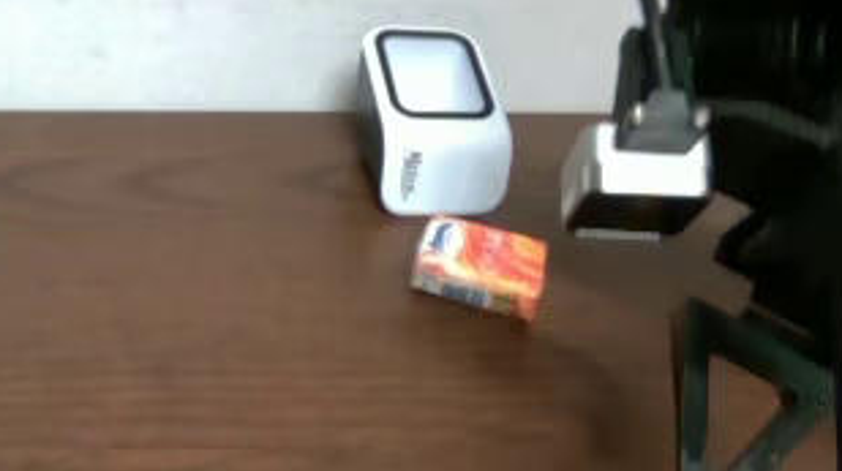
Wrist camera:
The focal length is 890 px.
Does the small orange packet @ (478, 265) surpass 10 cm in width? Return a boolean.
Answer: false
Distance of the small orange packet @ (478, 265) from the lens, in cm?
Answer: 51.6 cm
